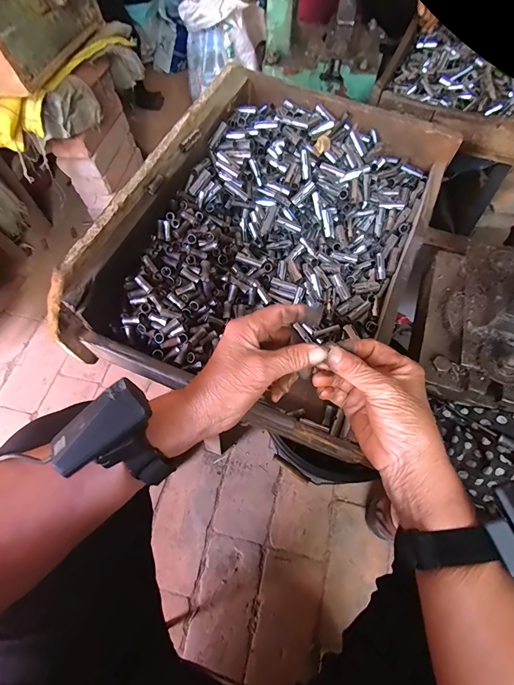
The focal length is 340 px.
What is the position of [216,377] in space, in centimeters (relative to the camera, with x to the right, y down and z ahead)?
(-3.3, 2.9, 27.3)

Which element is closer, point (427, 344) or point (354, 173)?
point (427, 344)

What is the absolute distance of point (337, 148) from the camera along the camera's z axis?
490 mm

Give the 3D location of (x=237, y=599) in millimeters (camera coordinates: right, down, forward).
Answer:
(-39, 496, 645)

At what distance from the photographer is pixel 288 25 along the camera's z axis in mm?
617

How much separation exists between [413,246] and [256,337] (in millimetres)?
290

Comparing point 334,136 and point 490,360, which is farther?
point 334,136

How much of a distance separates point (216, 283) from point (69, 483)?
27.7cm

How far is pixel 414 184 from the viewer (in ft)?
1.713

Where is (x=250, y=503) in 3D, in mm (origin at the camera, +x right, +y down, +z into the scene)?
(-14, 344, 716)

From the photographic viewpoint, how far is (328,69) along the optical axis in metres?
0.634

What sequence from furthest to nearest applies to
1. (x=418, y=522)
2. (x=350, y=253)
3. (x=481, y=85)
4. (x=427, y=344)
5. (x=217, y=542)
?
(x=217, y=542)
(x=481, y=85)
(x=350, y=253)
(x=427, y=344)
(x=418, y=522)

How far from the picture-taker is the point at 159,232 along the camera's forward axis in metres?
0.423

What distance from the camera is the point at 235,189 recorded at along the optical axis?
1.517ft

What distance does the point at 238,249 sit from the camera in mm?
460

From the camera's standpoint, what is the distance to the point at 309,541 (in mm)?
682

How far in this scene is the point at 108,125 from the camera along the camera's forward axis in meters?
0.938

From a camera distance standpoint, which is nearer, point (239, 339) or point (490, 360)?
point (239, 339)

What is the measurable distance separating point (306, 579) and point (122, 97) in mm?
1343

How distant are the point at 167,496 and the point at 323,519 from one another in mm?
333

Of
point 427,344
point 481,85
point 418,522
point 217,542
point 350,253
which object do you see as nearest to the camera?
point 418,522

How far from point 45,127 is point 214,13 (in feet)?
2.012

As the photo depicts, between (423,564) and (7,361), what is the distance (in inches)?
38.96
